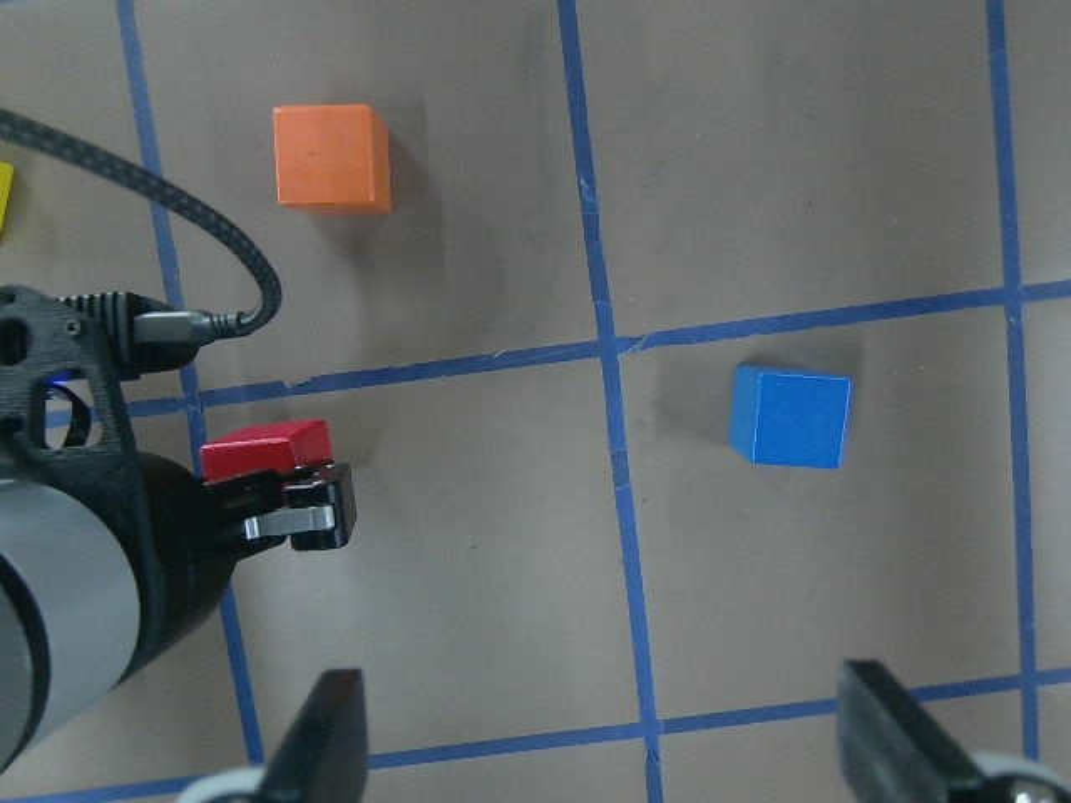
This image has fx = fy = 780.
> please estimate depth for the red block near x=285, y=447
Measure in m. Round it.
0.39 metres
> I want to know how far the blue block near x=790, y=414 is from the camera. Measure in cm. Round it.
40 centimetres
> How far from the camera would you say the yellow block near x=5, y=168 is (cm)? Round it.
42 centimetres
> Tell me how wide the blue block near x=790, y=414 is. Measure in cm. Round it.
6 centimetres
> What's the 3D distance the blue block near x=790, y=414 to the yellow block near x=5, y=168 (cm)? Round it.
44 centimetres
